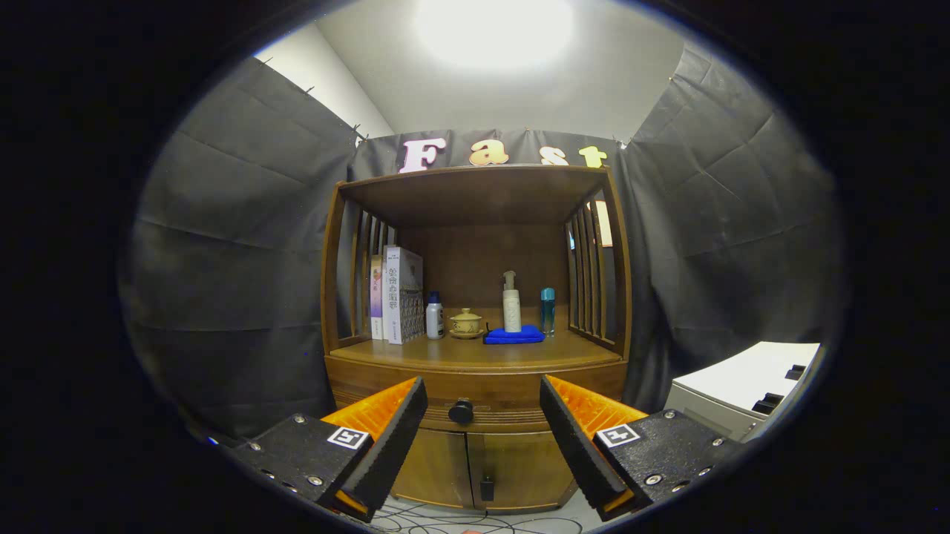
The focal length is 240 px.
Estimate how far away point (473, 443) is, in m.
0.33
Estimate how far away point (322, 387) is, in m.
0.79
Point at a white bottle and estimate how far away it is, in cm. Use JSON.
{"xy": [509, 295], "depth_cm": 62.5}
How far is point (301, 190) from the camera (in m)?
0.87
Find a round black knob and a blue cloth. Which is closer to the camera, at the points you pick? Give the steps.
Round black knob: at (460, 412), depth ~ 31.4 cm
Blue cloth: at (529, 336), depth ~ 52.4 cm
Comparison: 31.4 < 52.4
Closer: round black knob
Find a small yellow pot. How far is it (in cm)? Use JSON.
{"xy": [466, 321], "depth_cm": 58.4}
